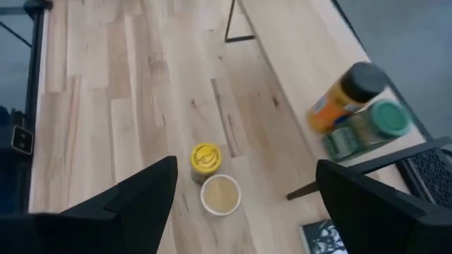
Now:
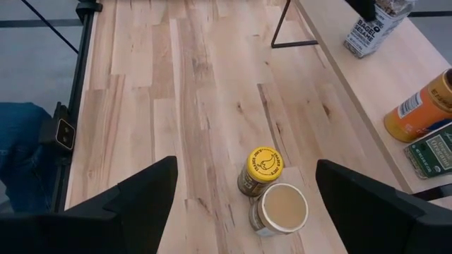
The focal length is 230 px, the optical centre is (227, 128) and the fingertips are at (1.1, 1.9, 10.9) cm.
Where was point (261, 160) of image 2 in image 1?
[202, 155]
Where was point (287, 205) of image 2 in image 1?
[222, 193]
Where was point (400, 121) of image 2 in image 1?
[315, 117]
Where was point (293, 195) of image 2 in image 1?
[227, 184]
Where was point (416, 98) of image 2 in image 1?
[325, 98]
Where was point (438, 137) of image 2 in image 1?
[339, 131]
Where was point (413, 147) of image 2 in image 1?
[326, 138]
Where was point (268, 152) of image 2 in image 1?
[208, 148]
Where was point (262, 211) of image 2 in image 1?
[201, 200]
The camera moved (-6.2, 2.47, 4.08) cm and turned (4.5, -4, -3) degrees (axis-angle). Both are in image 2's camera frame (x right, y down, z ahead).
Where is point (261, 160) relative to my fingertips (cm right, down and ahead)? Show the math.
Match in image 1: (202, 155)
Lens distortion: small
Without the rotation = (202, 155) rotated by (-4.5, 4, 3) degrees = (216, 172)
Shift in x = 216 - 261 = -45 px
Pixels from centre = 216 - 227 = -11 px
Depth = (focal length * move right - pixels from centre * move ahead) / shift = (230 * (-6.2) - (-11) * 4.08) / (-45) = (-1426 - (-44.88)) / (-45) = -1381.12 / (-45) = 30.7 cm
Right of the camera = (x - centre x) * depth / focal length = (261 - 227) * 30.7 / 230 = 4.5 cm
Down from the camera = (y - centre y) * depth / focal length = (160 - 128) * 30.7 / 230 = 4.3 cm
Offset = (right, down, depth) - fingertips = (4.5, 4.3, 30.7) - (1.1, 1.9, 10.9) = (3.4, 2.4, 19.8) cm
If I closed now, would that point be between the fingertips? no
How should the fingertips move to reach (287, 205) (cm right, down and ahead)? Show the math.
Match in image 1: (222, 193)
Lens distortion: small
Without the rotation = (222, 193) rotated by (-4.5, 4, 3) degrees = (234, 213)
Shift in x = 234 - 287 = -53 px
Pixels from centre = 234 - 227 = 7 px
Depth = (focal length * move right - pixels from centre * move ahead) / shift = (230 * (-6.2) - 7 * 4.08) / (-53) = (-1426 - 28.56) / (-53) = -1454.56 / (-53) = 27.4 cm
Right of the camera = (x - centre x) * depth / focal length = (287 - 227) * 27.4 / 230 = 7.1 cm
Down from the camera = (y - centre y) * depth / focal length = (205 - 128) * 27.4 / 230 = 9.2 cm
Offset = (right, down, depth) - fingertips = (7.1, 9.2, 27.4) - (1.1, 1.9, 10.9) = (6.0, 7.3, 16.5) cm
If I closed now, would that point be between the fingertips? no
